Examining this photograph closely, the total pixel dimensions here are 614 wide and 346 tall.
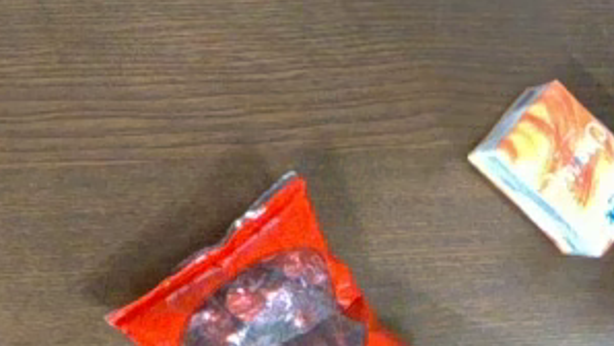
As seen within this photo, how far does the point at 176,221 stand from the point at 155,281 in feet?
0.105

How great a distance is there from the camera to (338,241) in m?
0.354

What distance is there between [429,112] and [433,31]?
4.4 centimetres

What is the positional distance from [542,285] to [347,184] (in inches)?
4.56

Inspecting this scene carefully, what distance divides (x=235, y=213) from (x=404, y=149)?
3.76 inches

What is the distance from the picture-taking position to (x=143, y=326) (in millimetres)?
304

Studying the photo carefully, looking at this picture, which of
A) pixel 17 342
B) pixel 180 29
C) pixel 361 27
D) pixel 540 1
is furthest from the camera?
pixel 540 1

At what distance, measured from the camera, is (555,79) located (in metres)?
0.366

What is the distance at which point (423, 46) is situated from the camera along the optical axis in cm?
37.8

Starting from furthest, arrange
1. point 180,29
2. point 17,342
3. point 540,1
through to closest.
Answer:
point 540,1, point 180,29, point 17,342

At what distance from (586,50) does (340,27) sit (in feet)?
0.444

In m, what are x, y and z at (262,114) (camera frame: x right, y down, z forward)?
(-0.024, -0.030, 0.352)

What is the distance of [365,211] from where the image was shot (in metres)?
0.359

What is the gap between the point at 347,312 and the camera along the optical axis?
0.324 meters

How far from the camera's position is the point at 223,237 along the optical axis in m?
0.340

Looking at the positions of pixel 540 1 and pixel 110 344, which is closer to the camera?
pixel 110 344

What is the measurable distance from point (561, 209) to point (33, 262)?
26.1 cm

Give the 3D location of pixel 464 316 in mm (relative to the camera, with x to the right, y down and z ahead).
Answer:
(79, 74, 365)

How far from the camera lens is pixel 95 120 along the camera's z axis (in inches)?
13.04

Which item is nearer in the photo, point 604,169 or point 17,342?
point 17,342

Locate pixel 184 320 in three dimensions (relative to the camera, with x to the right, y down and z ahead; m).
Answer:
(-0.057, 0.068, 0.303)

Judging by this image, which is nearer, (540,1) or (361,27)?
(361,27)

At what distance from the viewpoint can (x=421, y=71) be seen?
376 mm
